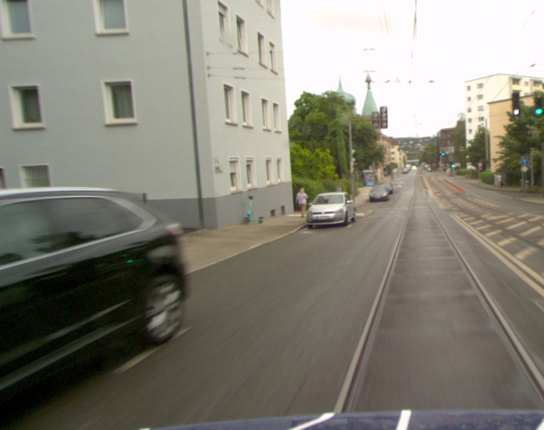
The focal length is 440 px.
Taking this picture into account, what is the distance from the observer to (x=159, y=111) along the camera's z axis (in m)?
19.1

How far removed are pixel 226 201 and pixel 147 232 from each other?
13.3 m

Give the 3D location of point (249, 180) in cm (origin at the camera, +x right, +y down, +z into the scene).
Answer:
(-80, -162, 2173)

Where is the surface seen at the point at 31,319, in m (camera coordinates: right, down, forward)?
(-1.54, 0.70, 3.70)

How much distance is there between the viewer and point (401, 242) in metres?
11.9

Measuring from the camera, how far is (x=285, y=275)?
9177 mm

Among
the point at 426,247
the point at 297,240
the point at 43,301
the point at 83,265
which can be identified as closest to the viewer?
the point at 43,301

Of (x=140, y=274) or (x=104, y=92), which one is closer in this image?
(x=140, y=274)

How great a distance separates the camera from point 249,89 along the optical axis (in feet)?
69.8

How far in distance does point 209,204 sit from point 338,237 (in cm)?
532

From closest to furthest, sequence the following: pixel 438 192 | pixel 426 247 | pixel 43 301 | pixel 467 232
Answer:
pixel 43 301, pixel 426 247, pixel 467 232, pixel 438 192

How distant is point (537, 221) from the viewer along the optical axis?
48.2 feet

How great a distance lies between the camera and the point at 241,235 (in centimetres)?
1707

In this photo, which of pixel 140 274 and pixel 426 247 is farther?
pixel 426 247

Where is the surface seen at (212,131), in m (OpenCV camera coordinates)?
(-1.98, -3.15, 17.76)

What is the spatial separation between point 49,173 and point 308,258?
12.7 meters

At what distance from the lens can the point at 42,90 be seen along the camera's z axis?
19.3 m

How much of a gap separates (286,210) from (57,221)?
22013 millimetres

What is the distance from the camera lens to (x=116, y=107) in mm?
21333

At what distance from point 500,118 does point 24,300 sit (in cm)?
6782

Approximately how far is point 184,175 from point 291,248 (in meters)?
6.46

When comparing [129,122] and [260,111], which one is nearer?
[129,122]

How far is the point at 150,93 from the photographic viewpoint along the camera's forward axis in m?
18.0
